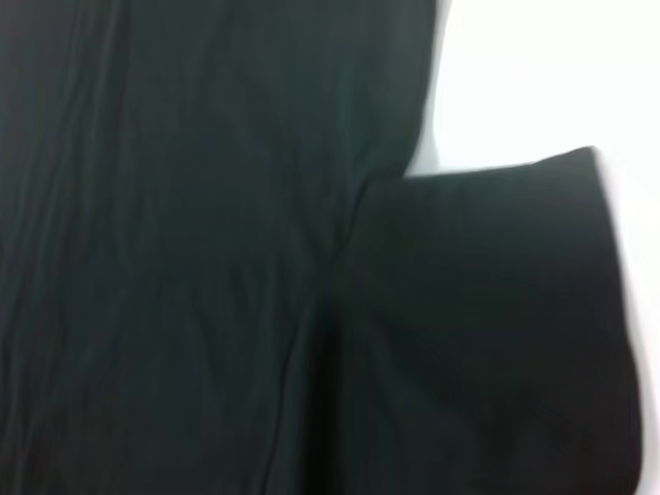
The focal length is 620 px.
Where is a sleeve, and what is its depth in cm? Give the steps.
Pixel: (485, 310)
Endpoints: (330, 321), (625, 321)
Span in the image = 625 − 330 = 295 px
True span ≈ 10.6 cm
Distance = focal length × true span ÷ span in the image = 620 × 10.6 ÷ 295 = 22.3 cm
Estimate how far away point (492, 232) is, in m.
0.221
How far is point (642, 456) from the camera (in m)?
0.178
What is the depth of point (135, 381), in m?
0.301
